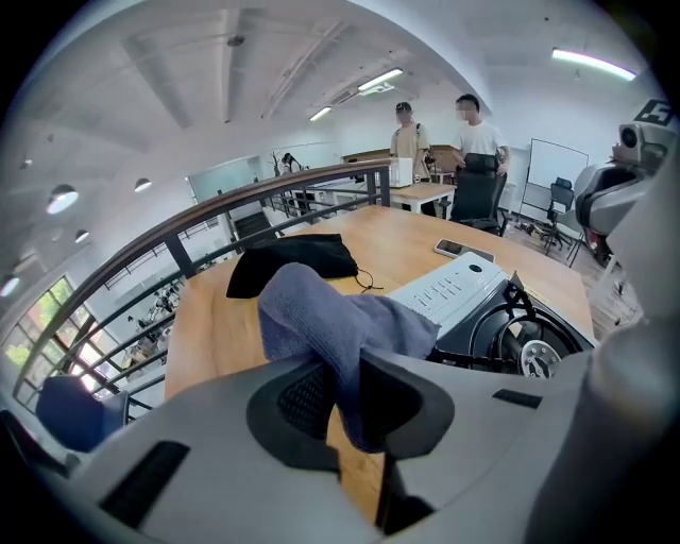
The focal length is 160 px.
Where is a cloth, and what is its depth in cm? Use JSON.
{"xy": [322, 252], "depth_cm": 38.7}
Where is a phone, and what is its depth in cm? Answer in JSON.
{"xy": [447, 248], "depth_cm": 39.6}
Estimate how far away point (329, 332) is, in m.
0.09
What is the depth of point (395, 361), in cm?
7.6
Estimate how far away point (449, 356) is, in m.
0.13
